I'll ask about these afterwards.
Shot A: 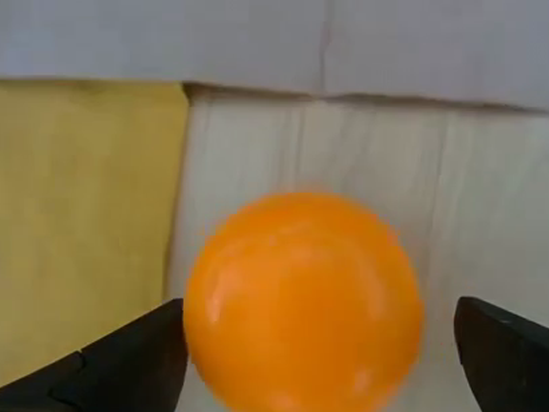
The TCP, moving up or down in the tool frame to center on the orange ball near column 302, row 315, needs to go 1.4 cm up.
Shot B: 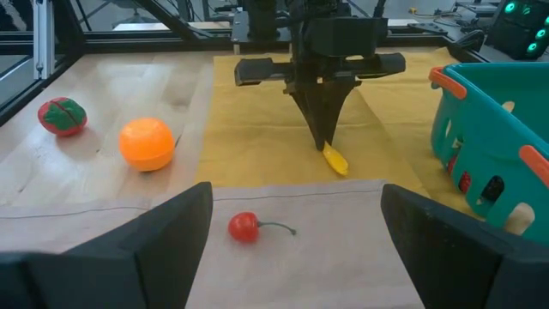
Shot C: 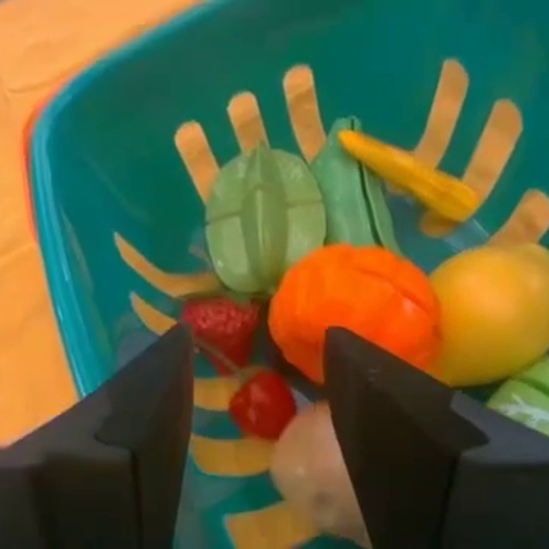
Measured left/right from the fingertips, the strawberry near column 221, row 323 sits 0.8 cm left.
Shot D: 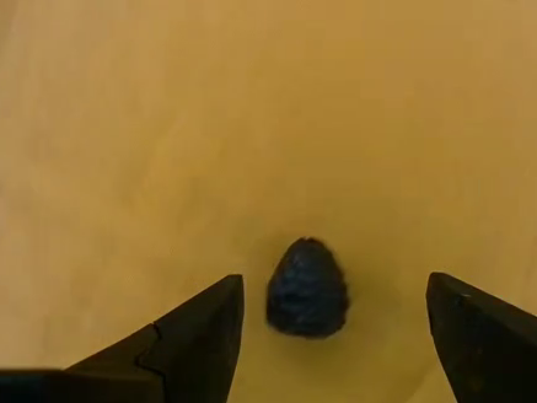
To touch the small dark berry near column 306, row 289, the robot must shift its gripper 0.6 cm left, 0.2 cm up and 0.0 cm back.
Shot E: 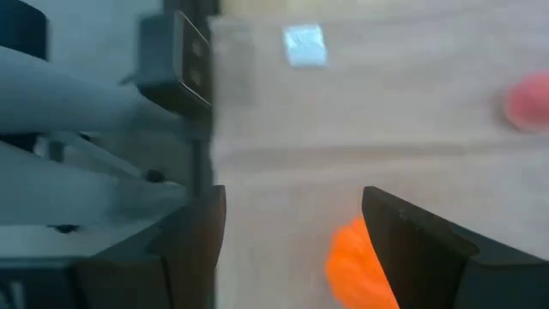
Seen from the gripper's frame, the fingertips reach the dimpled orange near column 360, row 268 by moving 3.3 cm right, 4.8 cm down and 1.5 cm forward.
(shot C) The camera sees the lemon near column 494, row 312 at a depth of 15.3 cm.
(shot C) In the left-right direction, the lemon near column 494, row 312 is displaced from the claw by 7.6 cm right.
